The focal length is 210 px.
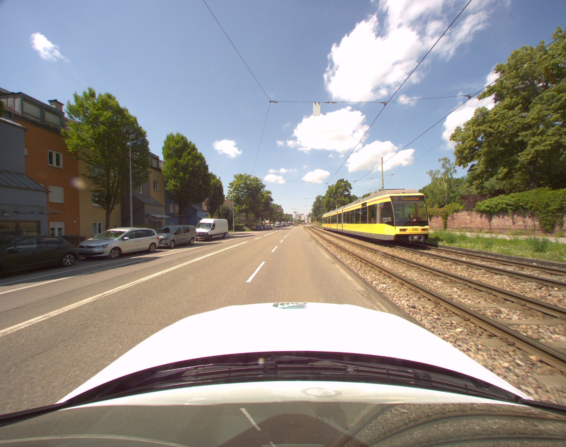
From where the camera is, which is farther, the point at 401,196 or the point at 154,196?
the point at 154,196

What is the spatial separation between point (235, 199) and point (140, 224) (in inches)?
1281

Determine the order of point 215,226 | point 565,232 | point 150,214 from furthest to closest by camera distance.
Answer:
point 215,226, point 150,214, point 565,232

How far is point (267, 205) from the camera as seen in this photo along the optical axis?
67.5m

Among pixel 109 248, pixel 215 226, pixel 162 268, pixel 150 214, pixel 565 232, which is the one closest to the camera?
pixel 162 268

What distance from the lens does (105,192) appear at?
680 inches

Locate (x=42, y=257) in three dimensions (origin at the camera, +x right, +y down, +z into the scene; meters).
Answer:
(-9.97, 1.43, 8.63)

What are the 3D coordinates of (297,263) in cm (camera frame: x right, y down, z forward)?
(42, 157, 805)

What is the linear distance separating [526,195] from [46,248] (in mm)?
26822

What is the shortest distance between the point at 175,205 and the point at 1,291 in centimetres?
2802

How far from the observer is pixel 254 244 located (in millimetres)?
15816

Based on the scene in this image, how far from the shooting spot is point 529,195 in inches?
551

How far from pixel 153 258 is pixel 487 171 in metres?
26.8

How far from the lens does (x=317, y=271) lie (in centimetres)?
681

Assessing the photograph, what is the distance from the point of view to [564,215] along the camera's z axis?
12.4 metres

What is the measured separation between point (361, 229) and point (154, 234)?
1559cm

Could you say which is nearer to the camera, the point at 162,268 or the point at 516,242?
the point at 162,268

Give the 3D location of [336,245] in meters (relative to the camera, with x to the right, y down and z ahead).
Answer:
(3.29, 1.51, 14.07)

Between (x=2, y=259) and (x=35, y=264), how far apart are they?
1.07 metres

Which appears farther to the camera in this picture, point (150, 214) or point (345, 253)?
point (150, 214)

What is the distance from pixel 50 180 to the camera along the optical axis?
15981mm

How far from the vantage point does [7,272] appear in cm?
767

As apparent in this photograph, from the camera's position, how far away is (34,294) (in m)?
5.04
